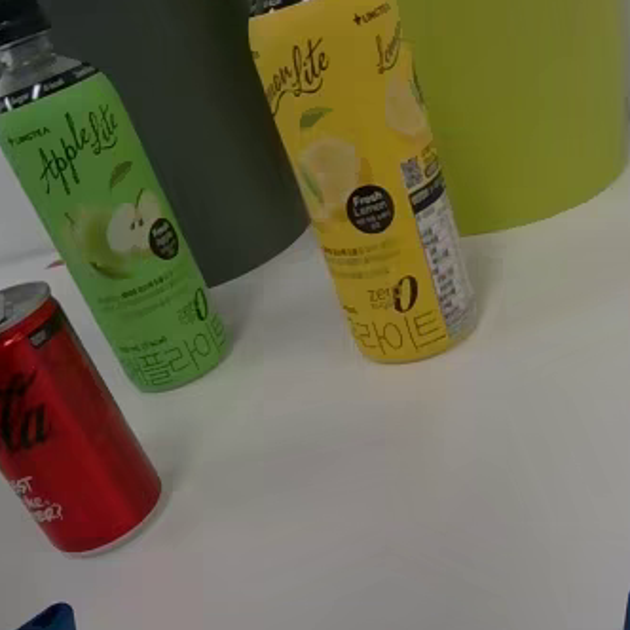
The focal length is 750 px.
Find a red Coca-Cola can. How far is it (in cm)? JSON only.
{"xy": [42, 420], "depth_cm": 27.7}
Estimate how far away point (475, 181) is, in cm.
44.6
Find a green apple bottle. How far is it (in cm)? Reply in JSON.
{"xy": [111, 221], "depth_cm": 37.0}
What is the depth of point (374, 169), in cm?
31.0
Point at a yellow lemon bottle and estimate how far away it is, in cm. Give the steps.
Location: (365, 156)
Opposite edges: (280, 131), (420, 91)
Span in pixels = √((420 − 280)² + (131 − 91)²) = 146 px
Actual span ≈ 6.1 cm
Depth = focal length × actual span ÷ span in pixels = 750 × 6.1 ÷ 146 = 31.3 cm
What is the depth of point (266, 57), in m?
0.295
